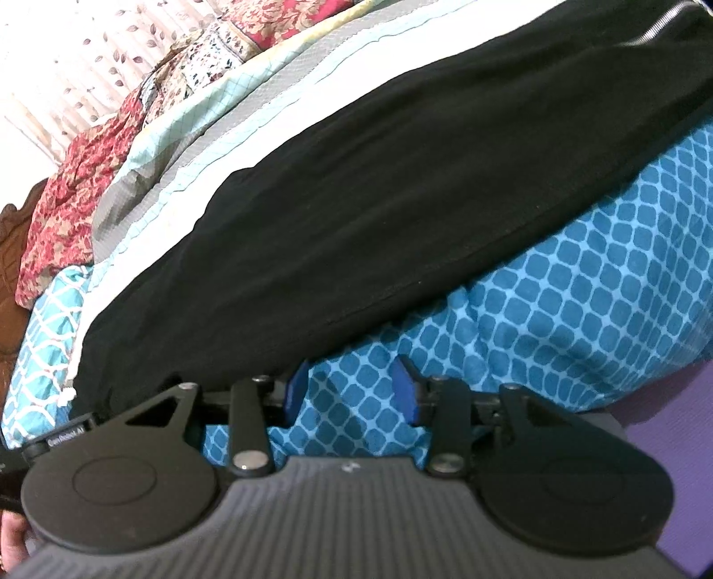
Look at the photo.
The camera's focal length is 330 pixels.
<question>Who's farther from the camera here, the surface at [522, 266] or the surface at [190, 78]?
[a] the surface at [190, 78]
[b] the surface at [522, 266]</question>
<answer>a</answer>
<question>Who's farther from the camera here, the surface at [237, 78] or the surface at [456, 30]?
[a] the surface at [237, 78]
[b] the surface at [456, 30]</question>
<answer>a</answer>
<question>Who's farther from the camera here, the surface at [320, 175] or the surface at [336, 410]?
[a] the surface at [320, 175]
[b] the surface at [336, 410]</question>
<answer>a</answer>
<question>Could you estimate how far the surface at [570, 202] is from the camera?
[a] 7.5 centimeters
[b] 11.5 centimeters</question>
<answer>b</answer>
